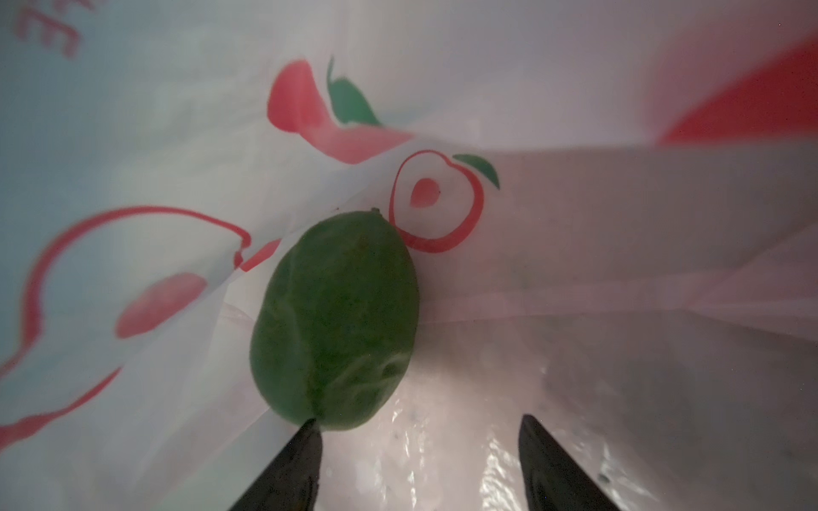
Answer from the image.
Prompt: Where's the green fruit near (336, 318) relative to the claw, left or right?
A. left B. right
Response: A.

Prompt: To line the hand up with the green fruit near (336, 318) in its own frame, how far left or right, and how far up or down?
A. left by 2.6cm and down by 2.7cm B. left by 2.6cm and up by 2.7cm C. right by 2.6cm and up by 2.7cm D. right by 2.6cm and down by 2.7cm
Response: B.

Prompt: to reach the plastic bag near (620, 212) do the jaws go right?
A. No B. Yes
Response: B.

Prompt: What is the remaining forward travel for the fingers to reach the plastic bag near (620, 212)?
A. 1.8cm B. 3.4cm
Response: B.

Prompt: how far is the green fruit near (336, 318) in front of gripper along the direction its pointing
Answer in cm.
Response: 1.8cm

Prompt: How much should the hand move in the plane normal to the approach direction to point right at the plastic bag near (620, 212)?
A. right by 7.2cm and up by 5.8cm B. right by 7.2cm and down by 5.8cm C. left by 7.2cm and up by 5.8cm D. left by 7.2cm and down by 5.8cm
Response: A.

